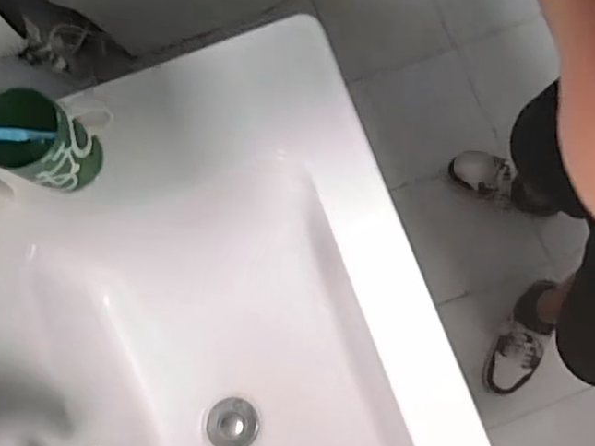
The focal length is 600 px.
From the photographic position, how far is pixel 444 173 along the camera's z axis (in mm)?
1371

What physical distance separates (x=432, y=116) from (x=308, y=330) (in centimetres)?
76.0

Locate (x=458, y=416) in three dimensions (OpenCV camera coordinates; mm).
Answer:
(163, 196, 588)

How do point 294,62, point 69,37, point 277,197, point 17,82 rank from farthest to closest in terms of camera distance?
point 69,37, point 17,82, point 277,197, point 294,62

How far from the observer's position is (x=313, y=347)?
79.4cm

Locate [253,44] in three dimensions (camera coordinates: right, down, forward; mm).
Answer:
(-45, -196, 688)

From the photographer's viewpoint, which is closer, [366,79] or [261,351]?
[261,351]

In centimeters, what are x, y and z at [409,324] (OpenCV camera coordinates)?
(12.0, 10.9, 63.3)

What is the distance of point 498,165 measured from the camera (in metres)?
1.354

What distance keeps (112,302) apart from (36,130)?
0.686 feet

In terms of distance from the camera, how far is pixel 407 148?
1.383m

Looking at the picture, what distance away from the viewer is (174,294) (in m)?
0.763

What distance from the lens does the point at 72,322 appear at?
0.718m

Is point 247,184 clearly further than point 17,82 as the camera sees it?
No

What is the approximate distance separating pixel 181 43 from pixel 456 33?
2.198 feet

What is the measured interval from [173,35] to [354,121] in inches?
36.55

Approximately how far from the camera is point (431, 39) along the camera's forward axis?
1488mm

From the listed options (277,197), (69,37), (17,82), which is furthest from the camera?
(69,37)

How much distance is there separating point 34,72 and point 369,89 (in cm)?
67.1

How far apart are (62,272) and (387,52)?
99.1 centimetres

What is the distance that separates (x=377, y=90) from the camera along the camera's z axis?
1.397m

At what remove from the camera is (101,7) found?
134.1 centimetres

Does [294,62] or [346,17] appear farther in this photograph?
[346,17]
